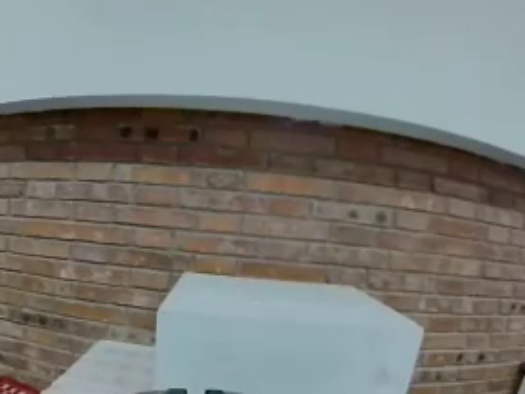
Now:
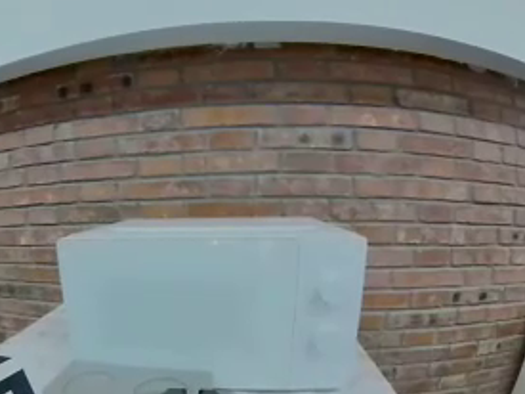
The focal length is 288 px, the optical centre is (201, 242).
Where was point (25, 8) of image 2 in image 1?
[102, 41]
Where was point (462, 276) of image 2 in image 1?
[466, 340]
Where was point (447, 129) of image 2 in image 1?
[469, 214]
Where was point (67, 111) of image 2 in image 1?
[128, 153]
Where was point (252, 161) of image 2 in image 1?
[306, 230]
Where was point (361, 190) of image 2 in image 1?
[394, 264]
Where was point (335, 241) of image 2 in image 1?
[395, 327]
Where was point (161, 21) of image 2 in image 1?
[249, 91]
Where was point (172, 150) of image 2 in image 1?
[233, 209]
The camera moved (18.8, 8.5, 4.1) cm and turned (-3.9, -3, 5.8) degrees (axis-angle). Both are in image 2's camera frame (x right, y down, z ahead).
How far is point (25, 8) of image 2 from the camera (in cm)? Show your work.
Same point in image 1: (102, 41)
Lens distortion: too large to triangulate
Depth by eye ≈ 56.2 cm
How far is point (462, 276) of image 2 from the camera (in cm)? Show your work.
Same point in image 1: (466, 340)
Lens distortion: too large to triangulate
Depth by eye ≈ 66.2 cm
